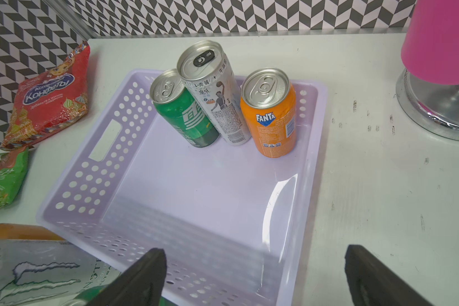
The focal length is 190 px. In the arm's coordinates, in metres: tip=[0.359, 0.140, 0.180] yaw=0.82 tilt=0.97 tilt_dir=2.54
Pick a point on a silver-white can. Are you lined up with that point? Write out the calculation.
Silver-white can: at (204, 68)
Going straight down, the gripper lands at: (273, 254)
Error right in the picture ≈ -0.049 m
Error up in the picture ≈ 0.159 m
Picture right, in the arm's axes = (cos(yaw), sin(yaw)) = (cos(0.82), sin(0.82)) = (0.682, 0.731)
Picture up, in the arm's axes = (-sin(yaw), cos(yaw)) = (-0.731, 0.682)
Move = error right × picture right + error up × picture up = -0.049 × (0.682, 0.731) + 0.159 × (-0.731, 0.682) = (-0.150, 0.073) m
New position = tip + move = (0.359, 0.140) + (-0.150, 0.073) = (0.209, 0.213) m
Length of the move = √((-0.150)² + 0.073²) = 0.167 m
Lined up (within 0.02 m)? 0.167 ≥ 0.02, so no
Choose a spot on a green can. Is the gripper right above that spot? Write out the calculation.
Green can: at (176, 105)
Going straight down, the gripper lands at: (273, 254)
Error right in the picture ≈ -0.102 m
Error up in the picture ≈ 0.154 m
Picture right, in the arm's axes = (cos(yaw), sin(yaw)) = (cos(0.82), sin(0.82)) = (0.682, 0.731)
Picture up, in the arm's axes = (-sin(yaw), cos(yaw)) = (-0.731, 0.682)
Move = error right × picture right + error up × picture up = -0.102 × (0.682, 0.731) + 0.154 × (-0.731, 0.682) = (-0.182, 0.030) m
New position = tip + move = (0.359, 0.140) + (-0.182, 0.030) = (0.177, 0.170) m
Length of the move = √((-0.182)² + 0.030²) = 0.184 m
Lined up (within 0.02 m)? 0.184 ≥ 0.02, so no
